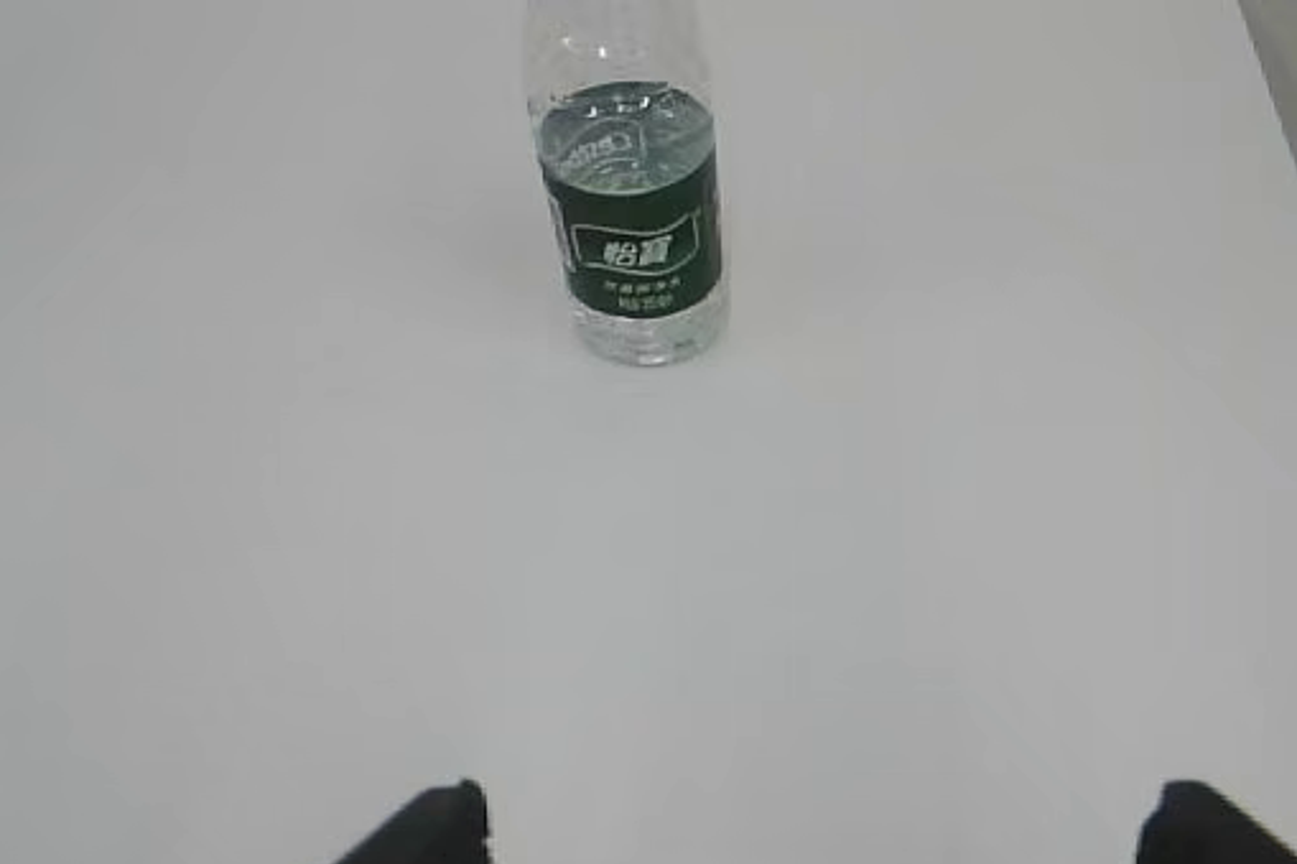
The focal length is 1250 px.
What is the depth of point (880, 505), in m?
0.423
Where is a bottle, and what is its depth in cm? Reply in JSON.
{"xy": [617, 82], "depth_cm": 38.1}
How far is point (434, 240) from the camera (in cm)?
49.9
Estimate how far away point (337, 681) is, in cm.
37.5
